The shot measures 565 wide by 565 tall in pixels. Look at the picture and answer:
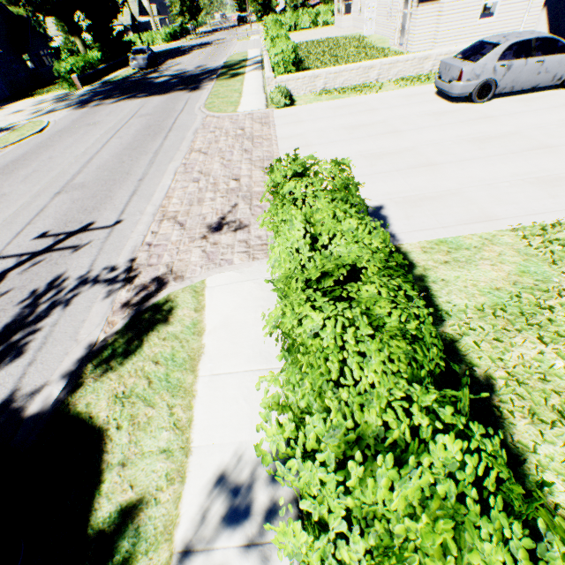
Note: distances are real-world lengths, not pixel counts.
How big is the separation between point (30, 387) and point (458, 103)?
45.3 feet

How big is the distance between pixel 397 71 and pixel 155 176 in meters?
12.2

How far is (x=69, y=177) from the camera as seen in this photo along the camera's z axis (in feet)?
31.8

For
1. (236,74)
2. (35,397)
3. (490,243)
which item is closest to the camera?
(35,397)

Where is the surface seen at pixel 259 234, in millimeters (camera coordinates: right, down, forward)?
(-489, -1005, 5902)

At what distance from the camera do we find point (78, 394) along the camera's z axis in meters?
3.75

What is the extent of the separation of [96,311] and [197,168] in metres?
5.55

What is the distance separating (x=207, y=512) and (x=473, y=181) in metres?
7.60

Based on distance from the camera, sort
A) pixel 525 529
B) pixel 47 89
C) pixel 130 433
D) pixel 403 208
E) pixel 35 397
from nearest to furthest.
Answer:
pixel 525 529
pixel 130 433
pixel 35 397
pixel 403 208
pixel 47 89

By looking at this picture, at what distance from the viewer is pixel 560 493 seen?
2.55m

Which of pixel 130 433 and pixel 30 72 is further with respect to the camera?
pixel 30 72

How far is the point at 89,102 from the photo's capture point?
62.8 ft

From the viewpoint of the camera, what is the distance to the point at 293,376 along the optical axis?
5.71ft

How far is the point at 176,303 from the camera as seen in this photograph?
4.70m

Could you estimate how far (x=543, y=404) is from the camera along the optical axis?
3.06 metres

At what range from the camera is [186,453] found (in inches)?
121

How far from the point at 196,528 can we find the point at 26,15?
48.3 metres

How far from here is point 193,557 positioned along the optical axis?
2488 mm

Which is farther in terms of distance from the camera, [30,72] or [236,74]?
[30,72]

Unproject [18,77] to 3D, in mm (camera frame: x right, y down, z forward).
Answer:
(-27698, -21502, 29594)

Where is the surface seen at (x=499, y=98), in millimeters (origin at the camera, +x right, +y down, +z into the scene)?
(7498, -6368, 9773)

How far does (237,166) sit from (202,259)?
13.9ft
